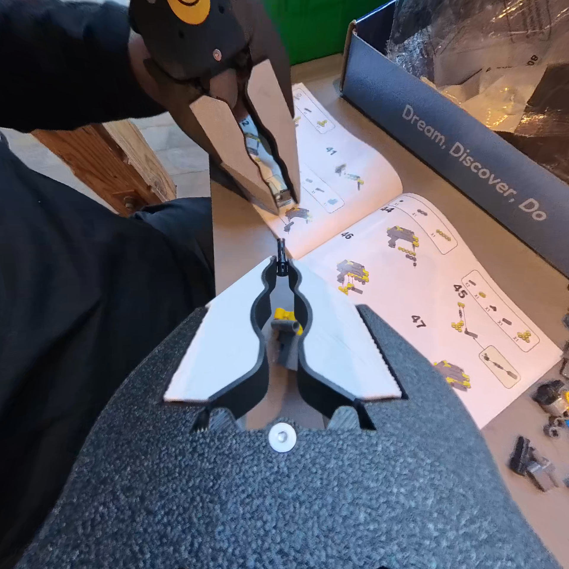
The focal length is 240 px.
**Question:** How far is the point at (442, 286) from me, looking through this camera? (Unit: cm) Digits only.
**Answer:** 19.8

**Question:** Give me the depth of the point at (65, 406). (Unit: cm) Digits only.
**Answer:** 14.2

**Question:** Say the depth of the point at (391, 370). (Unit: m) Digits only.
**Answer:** 0.071

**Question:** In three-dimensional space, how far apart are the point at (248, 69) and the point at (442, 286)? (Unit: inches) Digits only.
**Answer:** 8.9

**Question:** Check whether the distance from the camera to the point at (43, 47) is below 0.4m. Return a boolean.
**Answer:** true

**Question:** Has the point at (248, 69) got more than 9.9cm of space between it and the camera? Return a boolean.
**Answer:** true

